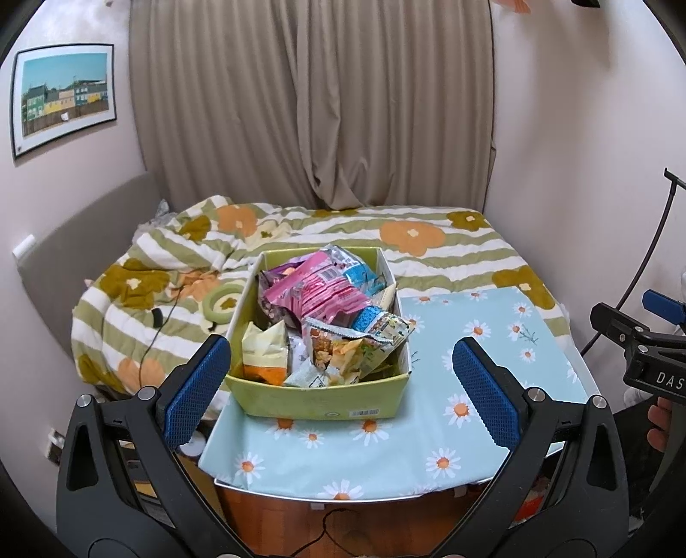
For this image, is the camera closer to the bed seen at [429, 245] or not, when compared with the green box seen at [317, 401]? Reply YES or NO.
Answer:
NO
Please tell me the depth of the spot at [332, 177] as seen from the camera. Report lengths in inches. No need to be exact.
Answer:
53 inches
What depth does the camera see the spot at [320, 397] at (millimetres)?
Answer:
297 millimetres
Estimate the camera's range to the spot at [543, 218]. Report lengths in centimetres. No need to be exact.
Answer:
96 centimetres
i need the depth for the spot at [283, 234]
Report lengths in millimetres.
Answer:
1210 millimetres
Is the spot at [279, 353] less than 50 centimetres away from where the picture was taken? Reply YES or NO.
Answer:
YES
